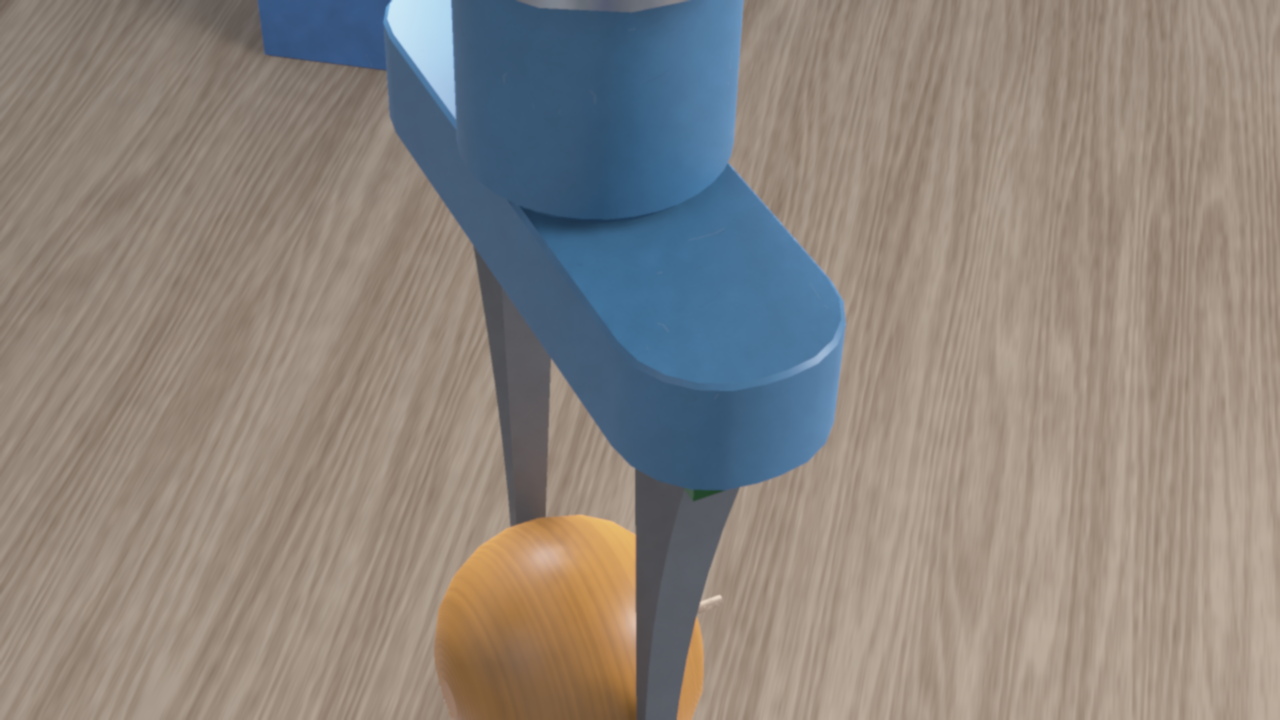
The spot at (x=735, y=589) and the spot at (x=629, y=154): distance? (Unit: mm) It's about 1279 millimetres.
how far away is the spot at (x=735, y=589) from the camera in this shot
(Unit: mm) It's about 1617 millimetres away.
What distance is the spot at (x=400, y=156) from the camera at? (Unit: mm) 2047 millimetres from the camera.
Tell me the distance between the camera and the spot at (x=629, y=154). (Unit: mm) I'd say 359 millimetres.
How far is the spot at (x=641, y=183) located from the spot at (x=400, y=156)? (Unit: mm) Somewhere around 1708 millimetres.
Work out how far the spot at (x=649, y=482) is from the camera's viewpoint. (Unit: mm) Looks like 395 millimetres.
